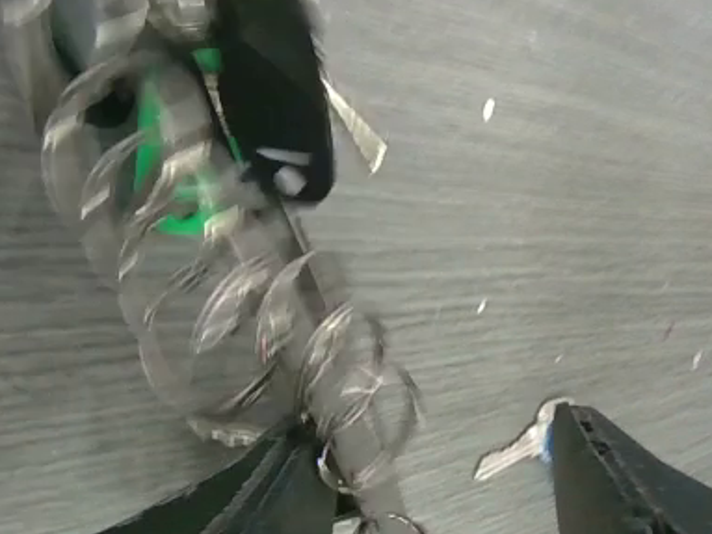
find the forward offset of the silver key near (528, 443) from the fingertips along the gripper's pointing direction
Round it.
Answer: 6 centimetres
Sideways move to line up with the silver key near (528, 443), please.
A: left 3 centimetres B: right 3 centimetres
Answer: B
